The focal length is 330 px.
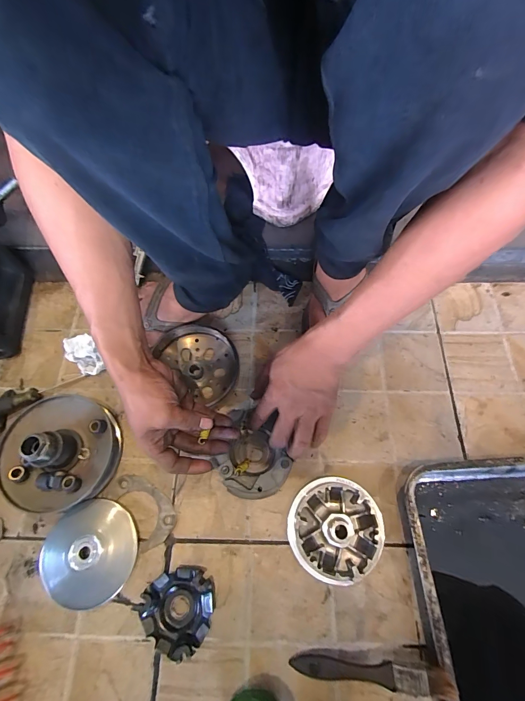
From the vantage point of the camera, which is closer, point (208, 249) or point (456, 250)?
point (456, 250)

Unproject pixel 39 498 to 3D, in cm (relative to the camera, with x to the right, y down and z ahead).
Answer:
(-28.8, 19.1, 42.2)

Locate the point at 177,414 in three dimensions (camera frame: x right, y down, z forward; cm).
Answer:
(-9.3, 7.0, 35.8)

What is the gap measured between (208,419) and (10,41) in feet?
1.084

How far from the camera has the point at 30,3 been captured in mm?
118

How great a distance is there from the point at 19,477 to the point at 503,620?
74.5 centimetres

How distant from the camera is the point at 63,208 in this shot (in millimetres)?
312

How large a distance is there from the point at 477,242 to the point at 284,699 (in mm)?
506

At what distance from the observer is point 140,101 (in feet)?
0.559

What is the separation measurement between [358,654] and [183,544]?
0.239 m

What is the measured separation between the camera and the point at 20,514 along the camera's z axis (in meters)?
0.437

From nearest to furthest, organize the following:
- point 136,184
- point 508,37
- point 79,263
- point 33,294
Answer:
point 508,37 → point 136,184 → point 79,263 → point 33,294

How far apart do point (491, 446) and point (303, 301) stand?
351 mm

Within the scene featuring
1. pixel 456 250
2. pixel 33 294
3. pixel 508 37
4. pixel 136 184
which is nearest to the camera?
pixel 508 37

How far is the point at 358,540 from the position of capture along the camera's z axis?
0.412 meters

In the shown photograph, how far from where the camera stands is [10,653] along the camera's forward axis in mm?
384

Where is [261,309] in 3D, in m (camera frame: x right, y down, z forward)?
(-0.002, -0.071, 0.562)

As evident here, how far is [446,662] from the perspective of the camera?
33.8 cm

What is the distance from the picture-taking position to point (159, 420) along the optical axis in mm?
348

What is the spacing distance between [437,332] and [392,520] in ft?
0.978

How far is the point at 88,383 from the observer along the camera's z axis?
0.511 metres

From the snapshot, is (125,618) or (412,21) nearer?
(412,21)

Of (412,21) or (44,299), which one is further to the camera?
(44,299)
